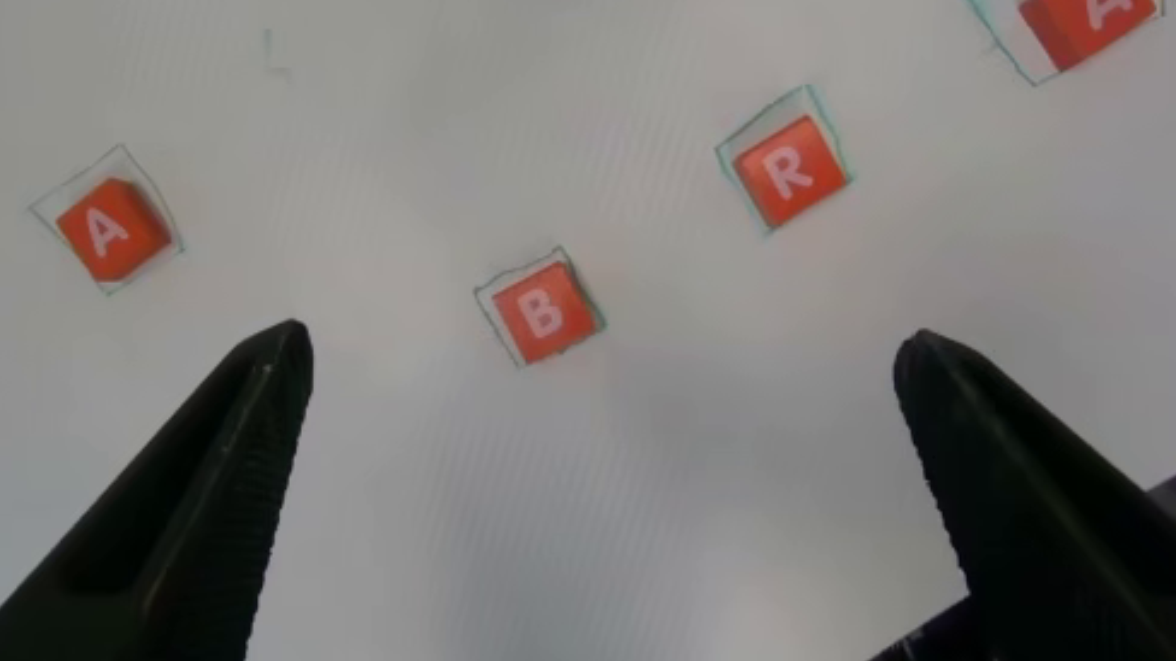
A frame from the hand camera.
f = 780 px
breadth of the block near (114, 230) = 35 mm
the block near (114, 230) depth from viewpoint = 305 mm
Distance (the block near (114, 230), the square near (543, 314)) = 173 mm
